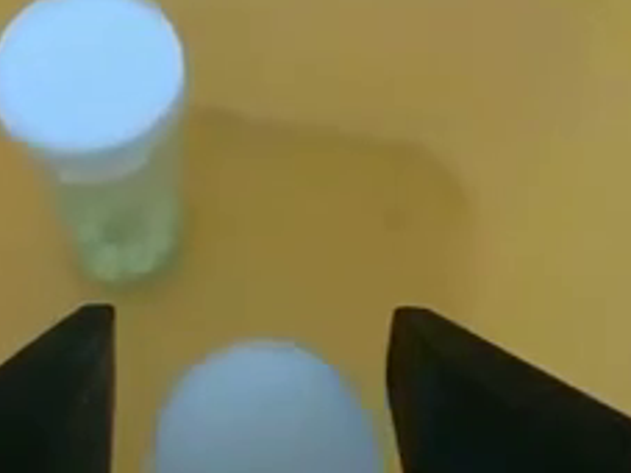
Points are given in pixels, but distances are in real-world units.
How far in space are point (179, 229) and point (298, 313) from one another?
28 mm

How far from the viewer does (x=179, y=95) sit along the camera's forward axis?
0.120m

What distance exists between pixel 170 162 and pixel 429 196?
0.071m

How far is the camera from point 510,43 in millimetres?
154

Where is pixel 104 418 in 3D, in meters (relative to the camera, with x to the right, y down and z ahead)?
(-0.024, 0.020, 0.099)

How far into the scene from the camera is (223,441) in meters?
0.095

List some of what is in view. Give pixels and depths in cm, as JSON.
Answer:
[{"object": "white-capped bottle", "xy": [262, 466], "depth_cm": 9.5}]

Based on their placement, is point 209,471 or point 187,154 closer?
point 209,471

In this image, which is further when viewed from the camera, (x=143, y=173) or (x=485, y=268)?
(x=485, y=268)

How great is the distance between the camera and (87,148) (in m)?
0.115

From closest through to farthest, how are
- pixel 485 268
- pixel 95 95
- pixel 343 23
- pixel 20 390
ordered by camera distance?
pixel 20 390 < pixel 95 95 < pixel 343 23 < pixel 485 268

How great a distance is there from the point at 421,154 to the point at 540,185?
2.4cm

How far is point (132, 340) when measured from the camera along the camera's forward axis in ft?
0.561

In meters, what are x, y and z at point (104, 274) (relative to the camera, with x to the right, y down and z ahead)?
(-0.041, 0.007, 0.169)

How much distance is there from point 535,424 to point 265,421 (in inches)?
1.15

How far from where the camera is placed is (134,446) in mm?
164

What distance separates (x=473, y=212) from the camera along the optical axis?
188 millimetres

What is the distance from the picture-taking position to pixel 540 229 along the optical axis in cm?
18.8
